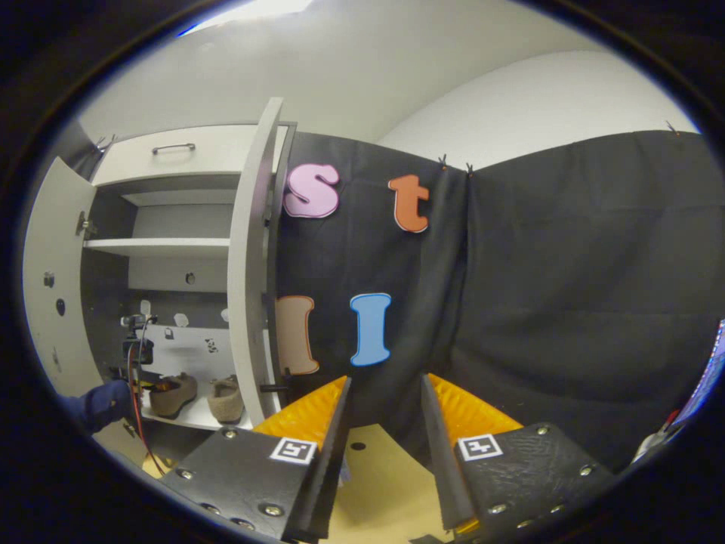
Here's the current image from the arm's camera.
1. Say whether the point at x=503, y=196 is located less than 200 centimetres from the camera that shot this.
yes
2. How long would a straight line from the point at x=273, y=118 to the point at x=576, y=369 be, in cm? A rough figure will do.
97 centimetres
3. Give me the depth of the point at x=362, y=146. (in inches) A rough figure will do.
32 inches
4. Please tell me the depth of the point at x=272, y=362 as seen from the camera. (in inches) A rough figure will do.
15 inches
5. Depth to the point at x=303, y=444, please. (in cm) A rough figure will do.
6 centimetres
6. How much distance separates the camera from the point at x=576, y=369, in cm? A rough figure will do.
48 centimetres
